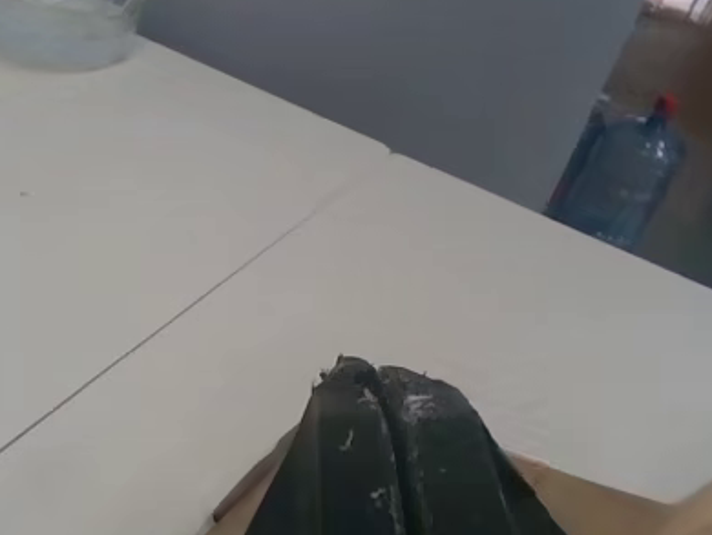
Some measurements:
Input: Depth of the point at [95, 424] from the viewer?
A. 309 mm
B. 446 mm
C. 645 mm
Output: A
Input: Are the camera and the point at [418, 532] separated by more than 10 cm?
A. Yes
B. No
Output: B
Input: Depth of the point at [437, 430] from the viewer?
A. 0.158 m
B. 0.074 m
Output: B
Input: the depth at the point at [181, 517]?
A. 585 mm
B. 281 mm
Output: B
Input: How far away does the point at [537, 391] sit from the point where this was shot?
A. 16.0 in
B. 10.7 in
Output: A
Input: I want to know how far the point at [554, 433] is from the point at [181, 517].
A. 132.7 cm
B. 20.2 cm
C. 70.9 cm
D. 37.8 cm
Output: B
